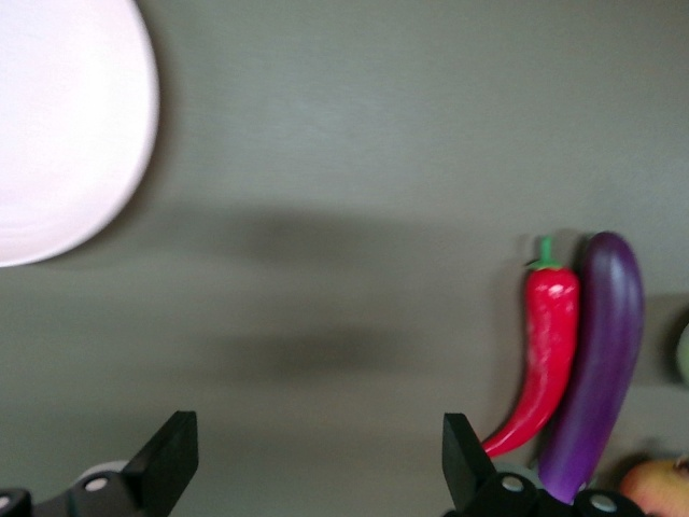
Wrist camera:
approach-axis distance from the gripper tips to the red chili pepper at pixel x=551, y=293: 4.3 in.
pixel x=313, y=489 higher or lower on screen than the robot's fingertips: Lower.
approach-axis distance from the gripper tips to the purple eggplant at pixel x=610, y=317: 4.1 in.
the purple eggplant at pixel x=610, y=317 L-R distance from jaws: 7.1 in right.
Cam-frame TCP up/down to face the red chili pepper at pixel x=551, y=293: Up.
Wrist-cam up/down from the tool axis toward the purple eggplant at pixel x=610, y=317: Up.
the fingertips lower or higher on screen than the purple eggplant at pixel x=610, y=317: Lower.
